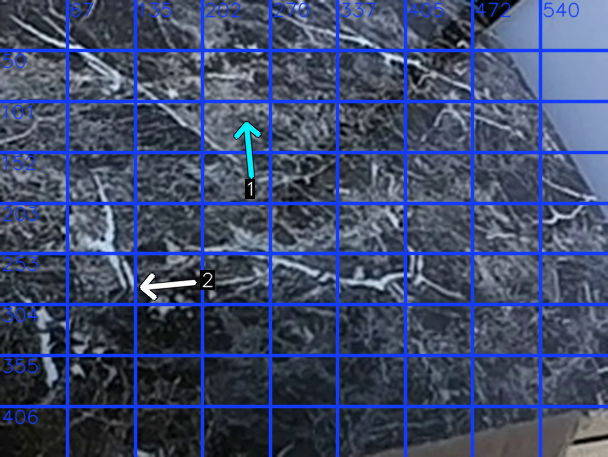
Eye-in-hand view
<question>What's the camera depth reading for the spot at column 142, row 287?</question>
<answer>39.1 centimeters</answer>
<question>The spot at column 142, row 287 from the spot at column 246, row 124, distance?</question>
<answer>16.5 centimeters</answer>
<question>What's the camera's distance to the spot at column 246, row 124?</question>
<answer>51.6 centimeters</answer>
